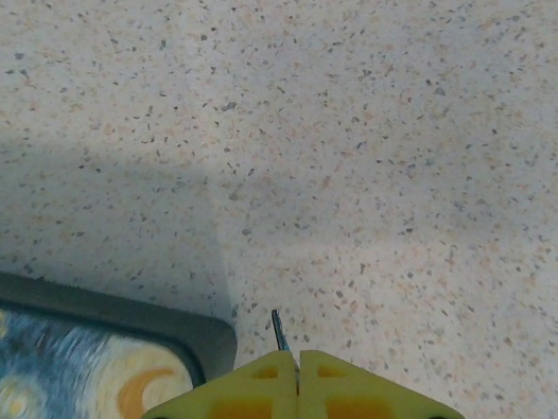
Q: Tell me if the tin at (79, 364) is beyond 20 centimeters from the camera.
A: No
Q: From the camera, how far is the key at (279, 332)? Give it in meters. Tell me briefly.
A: The key at (279, 332) lies at roughly 0.180 meters from the camera.
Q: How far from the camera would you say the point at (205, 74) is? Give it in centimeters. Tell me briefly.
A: The distance from the camera to the point at (205, 74) is 20.4 centimeters.
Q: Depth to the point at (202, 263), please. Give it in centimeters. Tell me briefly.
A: The z-distance from the camera to the point at (202, 263) is 19.0 centimeters.
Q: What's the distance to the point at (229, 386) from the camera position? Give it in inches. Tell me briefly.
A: The point at (229, 386) sits 2.9 inches from the camera.
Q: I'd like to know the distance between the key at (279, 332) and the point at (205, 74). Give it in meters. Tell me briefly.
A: The 3D distance between the key at (279, 332) and the point at (205, 74) comes to 0.127 meters.
